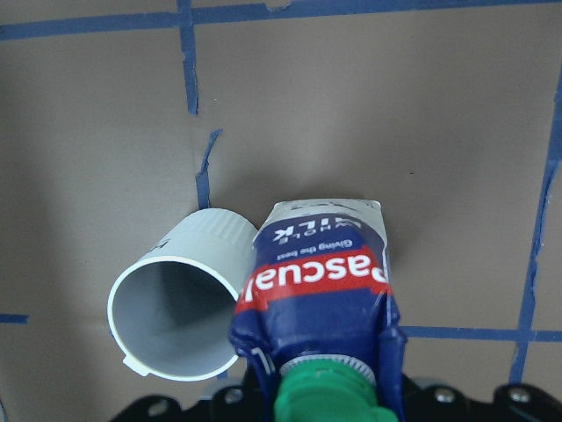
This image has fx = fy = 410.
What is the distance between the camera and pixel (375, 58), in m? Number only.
0.264
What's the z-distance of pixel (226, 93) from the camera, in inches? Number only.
11.2
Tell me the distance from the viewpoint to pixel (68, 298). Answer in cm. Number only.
35.7
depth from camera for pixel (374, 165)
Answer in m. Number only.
0.287
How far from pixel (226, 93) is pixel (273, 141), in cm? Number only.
4.6
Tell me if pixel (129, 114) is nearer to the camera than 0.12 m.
No
